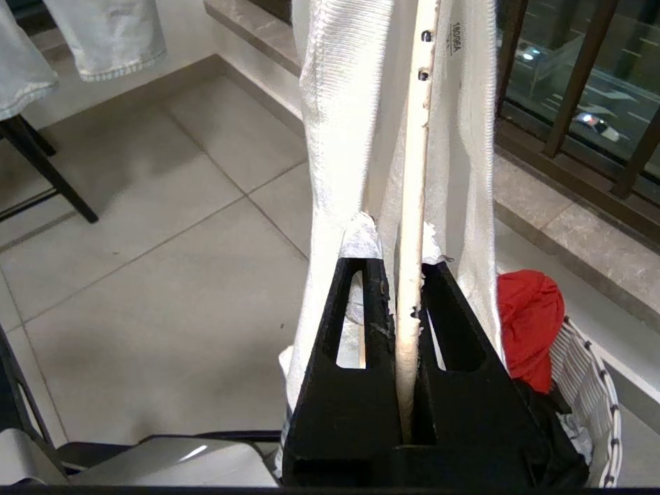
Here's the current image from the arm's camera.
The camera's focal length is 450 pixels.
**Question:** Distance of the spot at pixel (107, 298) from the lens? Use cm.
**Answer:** About 116 cm

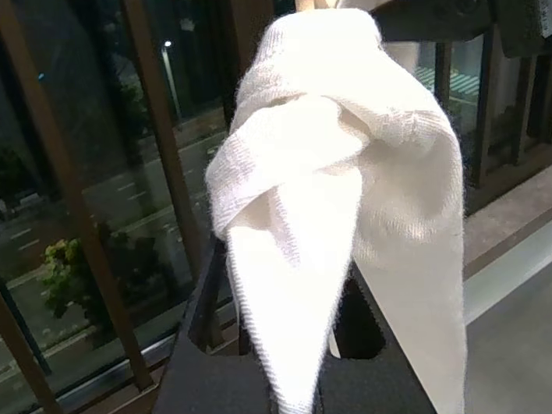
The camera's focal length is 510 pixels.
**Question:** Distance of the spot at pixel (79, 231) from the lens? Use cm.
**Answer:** About 60 cm

